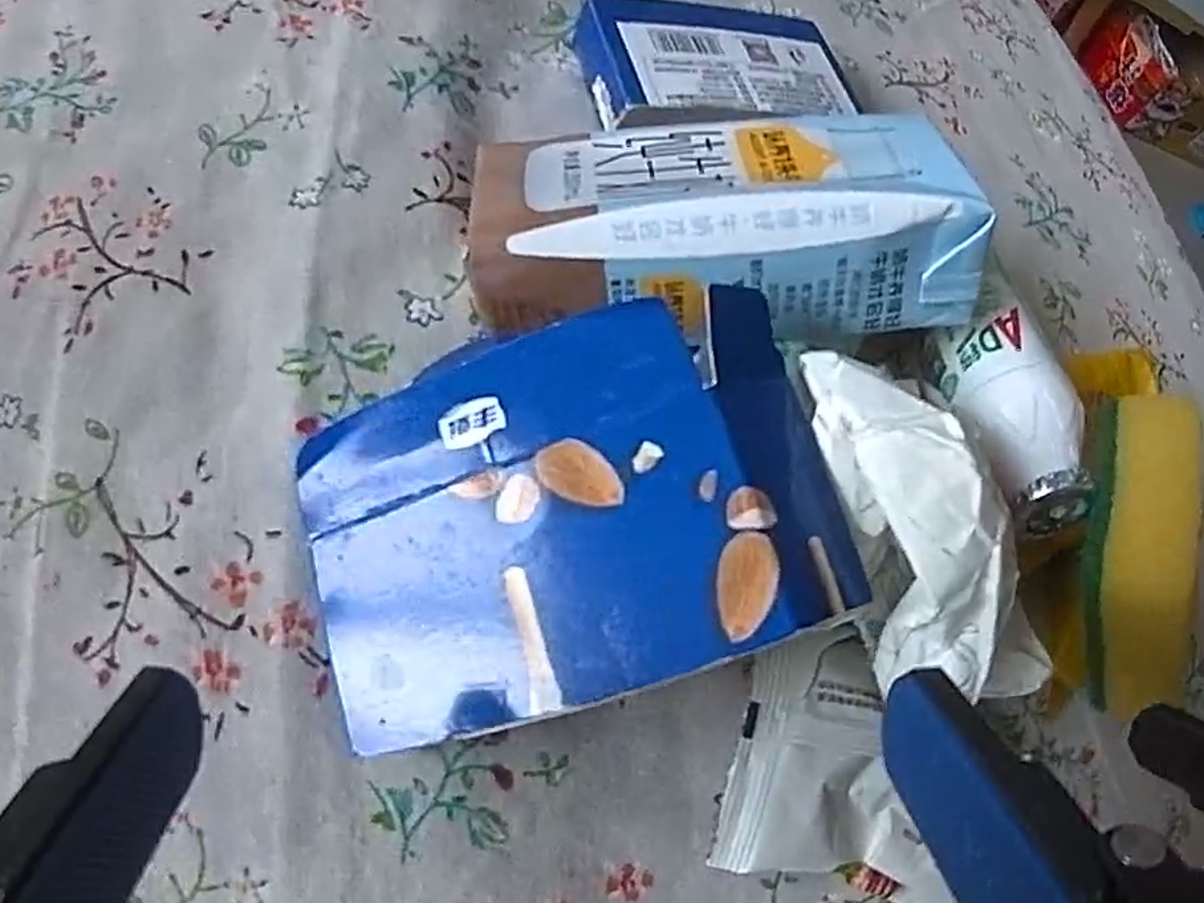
Imagine wiping the image blank with a sideways stroke beginning at the left border. Does the yellow-green sponge block at 1139,556 vanish ahead of the centre point?

no

If one arm comes in from the left edge of the photo and another from the right, which arm is nearer to the yellow-green sponge block at 1139,556, right or left?

right

